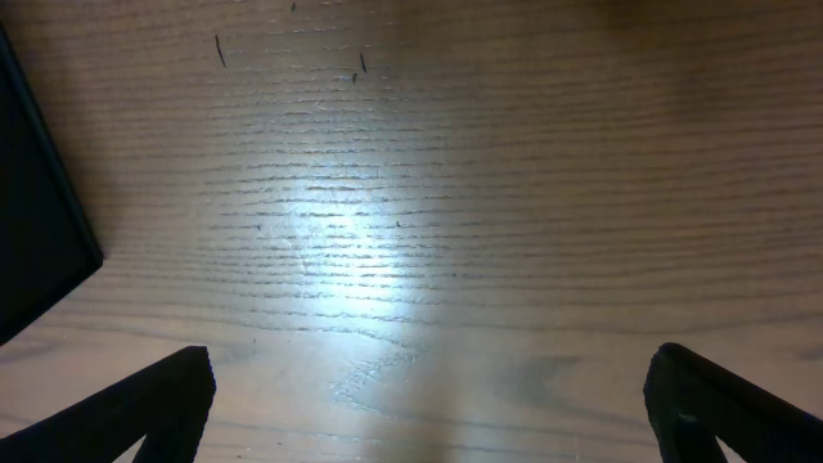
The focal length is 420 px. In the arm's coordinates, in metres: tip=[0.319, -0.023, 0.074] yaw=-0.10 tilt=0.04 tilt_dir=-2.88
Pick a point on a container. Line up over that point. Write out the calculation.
Container: pixel (37, 232)
Going straight down, the gripper lands at: (417, 222)
Error right in the picture ~ -0.148 m
Error up in the picture ~ 0.001 m
Picture right, in the arm's axes = (cos(yaw), sin(yaw)) = (cos(-0.10), sin(-0.10)) = (0.995, -0.100)
Picture up, in the arm's axes = (-sin(yaw), cos(yaw)) = (0.100, 0.995)
Move = error right * picture right + error up * picture up = -0.148 * (0.995, -0.100) + 0.001 * (0.100, 0.995) = (-0.147, 0.016) m
New position = tip + move = (0.319, -0.023) + (-0.147, 0.016) = (0.172, -0.007) m
Length of the move = sqrt((-0.147)**2 + 0.016**2) = 0.148 m
Already lined up (within 0.02 m)? 0.148 >= 0.02, so no
